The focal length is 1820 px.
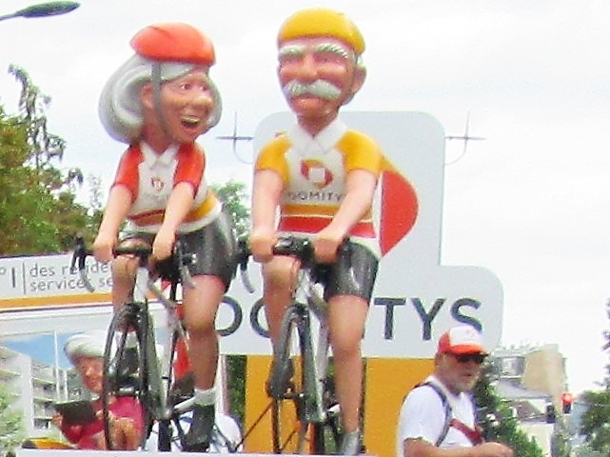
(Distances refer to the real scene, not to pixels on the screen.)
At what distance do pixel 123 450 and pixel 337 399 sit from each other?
1.08 m

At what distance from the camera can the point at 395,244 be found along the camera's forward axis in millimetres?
11820

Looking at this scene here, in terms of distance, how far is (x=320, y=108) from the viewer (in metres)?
6.75

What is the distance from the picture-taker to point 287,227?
690 cm

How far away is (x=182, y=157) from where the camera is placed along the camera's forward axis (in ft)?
22.4

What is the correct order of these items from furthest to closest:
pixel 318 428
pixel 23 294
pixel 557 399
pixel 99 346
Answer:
pixel 23 294
pixel 557 399
pixel 99 346
pixel 318 428

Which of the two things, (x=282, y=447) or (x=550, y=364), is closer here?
(x=282, y=447)

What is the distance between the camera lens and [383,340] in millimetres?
11484

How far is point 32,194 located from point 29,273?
7.56 m

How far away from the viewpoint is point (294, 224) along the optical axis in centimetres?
689

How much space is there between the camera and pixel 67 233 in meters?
26.7

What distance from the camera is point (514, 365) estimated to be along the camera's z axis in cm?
3114

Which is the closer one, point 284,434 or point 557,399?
point 284,434

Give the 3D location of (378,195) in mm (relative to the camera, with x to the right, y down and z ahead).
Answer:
(315, -141, 7812)

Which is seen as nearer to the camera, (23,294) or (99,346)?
(99,346)

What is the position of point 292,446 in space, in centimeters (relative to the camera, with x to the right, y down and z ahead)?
(-5, 80, 672)

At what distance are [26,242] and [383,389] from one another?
44.4 ft

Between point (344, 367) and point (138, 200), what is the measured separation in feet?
3.28

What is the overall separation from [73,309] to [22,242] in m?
10.4

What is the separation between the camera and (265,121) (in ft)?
37.9

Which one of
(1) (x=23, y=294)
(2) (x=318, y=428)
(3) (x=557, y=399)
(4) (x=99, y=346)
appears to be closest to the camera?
(2) (x=318, y=428)

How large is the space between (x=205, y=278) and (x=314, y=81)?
0.84m

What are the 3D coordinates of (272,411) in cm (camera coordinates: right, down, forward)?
(-12, 67, 665)
